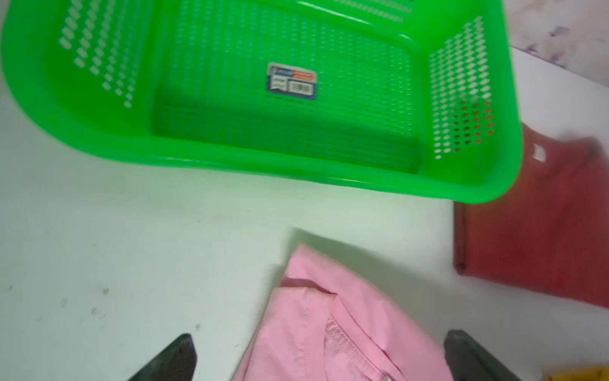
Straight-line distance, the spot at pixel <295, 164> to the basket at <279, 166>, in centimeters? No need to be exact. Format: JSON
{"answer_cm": 1}
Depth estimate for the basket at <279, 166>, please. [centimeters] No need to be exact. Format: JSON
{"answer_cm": 17}
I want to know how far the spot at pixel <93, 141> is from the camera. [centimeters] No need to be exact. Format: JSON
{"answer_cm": 16}
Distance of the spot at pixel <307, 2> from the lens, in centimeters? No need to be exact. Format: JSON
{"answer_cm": 31}
